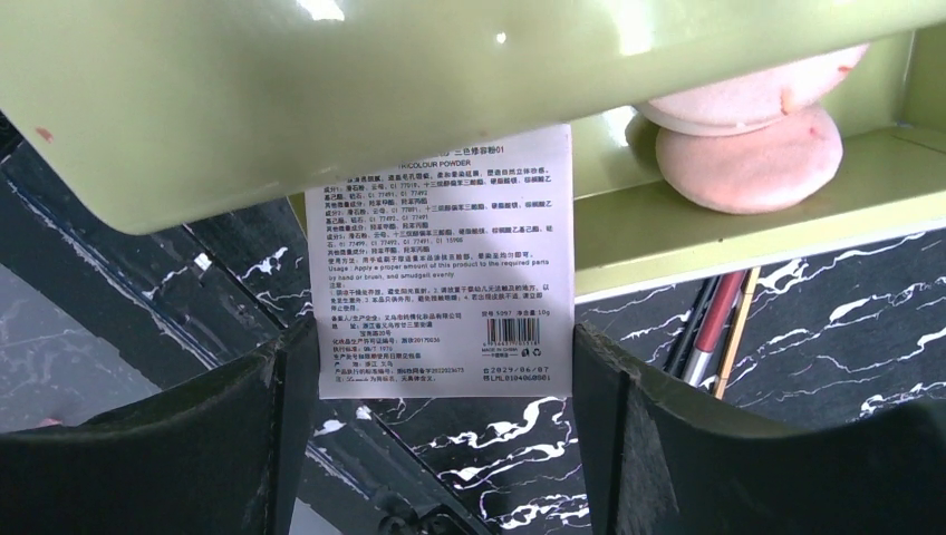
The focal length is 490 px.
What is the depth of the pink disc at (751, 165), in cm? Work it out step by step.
True size ≈ 2.7 cm
Opposite edges: (746, 134), (759, 212)
Apparent size = √((759 - 746)² + (212 - 134)²) = 79 px
Distance from the camera = focal length × true size / apparent size = 490 × 2.7 / 79 = 16.7 cm
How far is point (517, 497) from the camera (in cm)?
43.3
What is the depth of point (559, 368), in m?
0.13
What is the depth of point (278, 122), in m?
0.10
